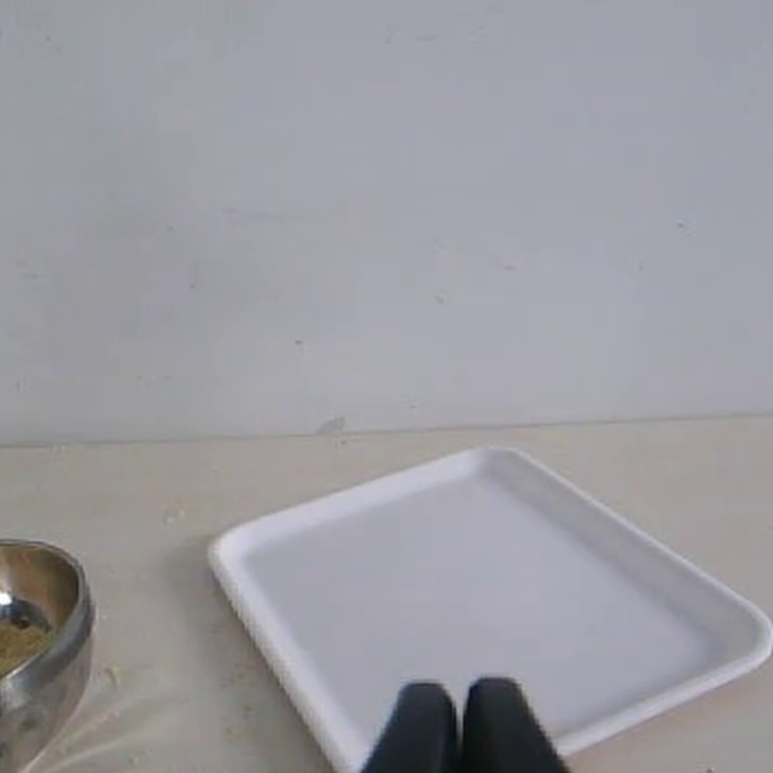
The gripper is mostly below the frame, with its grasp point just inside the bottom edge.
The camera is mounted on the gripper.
finger-to-white tray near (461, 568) gap	0.432m
